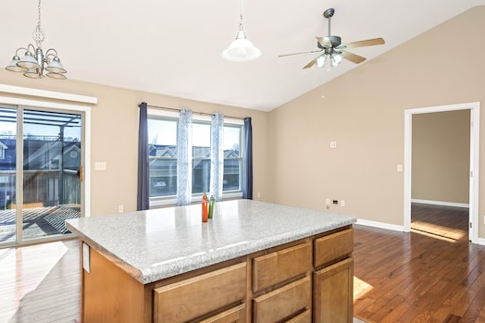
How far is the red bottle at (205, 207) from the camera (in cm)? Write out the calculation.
Edges: (205, 193), (205, 222)
Physical size ≈ 18.5 cm
Size in the image = 222 − 193 = 29 px
Focal length ≈ 280 px
Depth = focal length × physical size / size in the image = 280 × 18.5 / 29 = 178.6 cm
